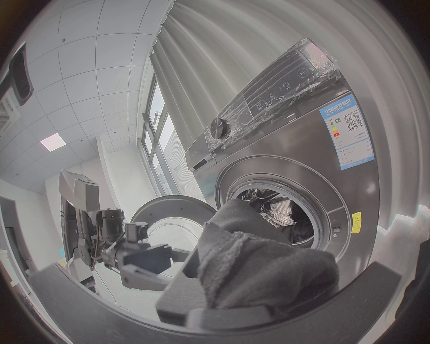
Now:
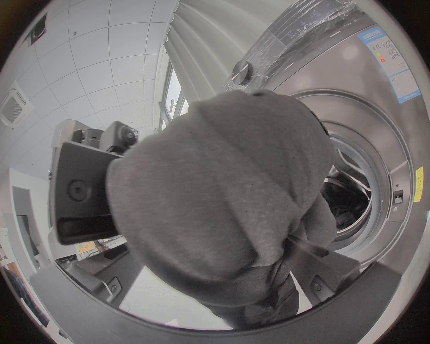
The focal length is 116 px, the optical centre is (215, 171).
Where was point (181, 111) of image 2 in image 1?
[164, 123]
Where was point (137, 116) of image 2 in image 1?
[121, 126]
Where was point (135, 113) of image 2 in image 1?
[119, 123]
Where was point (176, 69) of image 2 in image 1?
[160, 84]
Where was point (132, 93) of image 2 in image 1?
[117, 103]
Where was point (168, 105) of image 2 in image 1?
[152, 116]
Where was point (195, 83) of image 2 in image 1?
[179, 102]
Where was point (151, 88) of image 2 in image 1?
[135, 99]
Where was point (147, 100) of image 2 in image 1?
[131, 110]
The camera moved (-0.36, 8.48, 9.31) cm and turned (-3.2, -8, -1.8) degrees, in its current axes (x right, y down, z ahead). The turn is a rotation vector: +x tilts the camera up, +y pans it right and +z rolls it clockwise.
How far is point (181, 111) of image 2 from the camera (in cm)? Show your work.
In image 1: (164, 123)
Lens distortion: too large to triangulate
Depth by eye ≈ 199.9 cm
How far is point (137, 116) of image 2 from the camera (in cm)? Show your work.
In image 1: (121, 126)
Lens distortion: too large to triangulate
Depth by eye ≈ 262.8 cm
